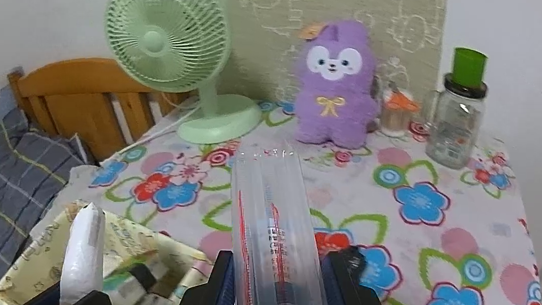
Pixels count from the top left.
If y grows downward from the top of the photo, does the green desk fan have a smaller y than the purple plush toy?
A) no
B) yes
B)
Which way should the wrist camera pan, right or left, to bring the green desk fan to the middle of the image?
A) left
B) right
A)
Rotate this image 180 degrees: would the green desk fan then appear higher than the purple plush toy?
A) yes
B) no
B)
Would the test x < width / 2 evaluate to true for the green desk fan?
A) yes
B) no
A)
